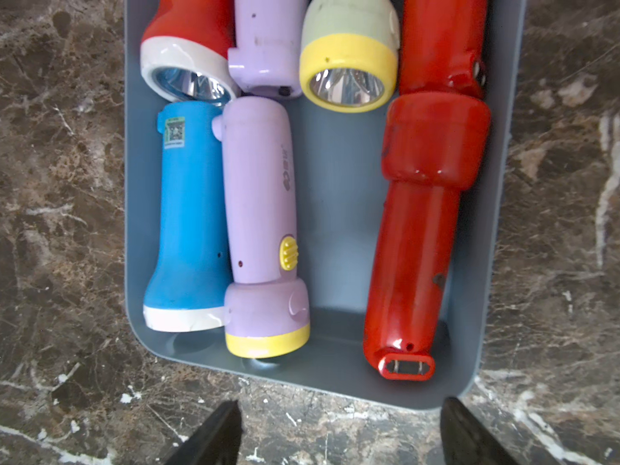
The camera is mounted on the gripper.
how far do my fingers have to go to hit the red flashlight at (438, 122), each way
In millimetres, please. 40 mm right, then 80 mm up, then 67 mm forward.
how far do my fingers have to go to hit the lilac plastic flashlight at (266, 295), each way
In millimetres, please. 38 mm left, then 6 mm up, then 57 mm forward.
